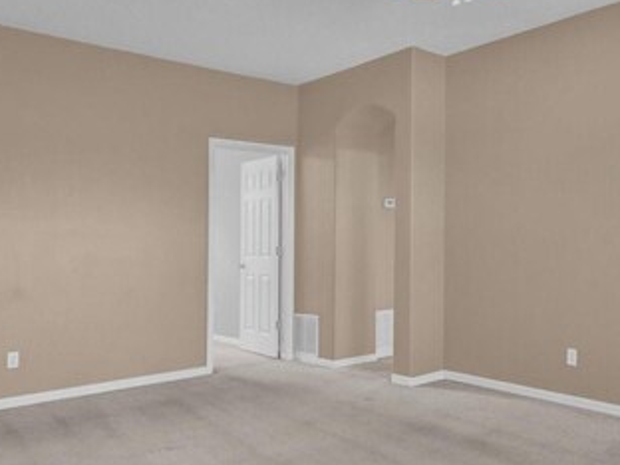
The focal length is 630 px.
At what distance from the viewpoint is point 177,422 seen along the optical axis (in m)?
4.35

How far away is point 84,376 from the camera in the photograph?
529 cm

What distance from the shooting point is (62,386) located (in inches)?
204

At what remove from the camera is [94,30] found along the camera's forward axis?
5088 millimetres

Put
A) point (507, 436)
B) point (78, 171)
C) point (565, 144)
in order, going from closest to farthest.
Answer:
point (507, 436)
point (565, 144)
point (78, 171)

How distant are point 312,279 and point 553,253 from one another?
2.57 meters

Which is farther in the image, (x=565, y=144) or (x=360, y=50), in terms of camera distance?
(x=360, y=50)

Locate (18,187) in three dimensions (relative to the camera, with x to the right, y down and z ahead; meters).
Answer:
(-2.17, -0.33, 5.07)

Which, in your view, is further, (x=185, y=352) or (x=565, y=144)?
(x=185, y=352)

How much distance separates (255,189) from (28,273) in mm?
2646

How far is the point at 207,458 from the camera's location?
3588 millimetres

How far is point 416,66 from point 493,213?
1.42m

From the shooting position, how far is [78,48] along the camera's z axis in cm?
537

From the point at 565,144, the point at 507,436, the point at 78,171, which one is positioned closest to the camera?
the point at 507,436

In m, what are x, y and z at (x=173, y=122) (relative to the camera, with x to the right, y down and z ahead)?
(-1.18, -0.98, 5.83)

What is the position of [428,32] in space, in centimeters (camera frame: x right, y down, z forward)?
(94, -157, 491)

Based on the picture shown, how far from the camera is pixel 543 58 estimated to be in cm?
468

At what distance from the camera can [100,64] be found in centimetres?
546

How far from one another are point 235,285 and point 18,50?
3.44m

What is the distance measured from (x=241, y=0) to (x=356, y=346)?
11.4ft

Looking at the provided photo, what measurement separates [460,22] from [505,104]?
765 millimetres

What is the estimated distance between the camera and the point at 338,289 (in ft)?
20.2
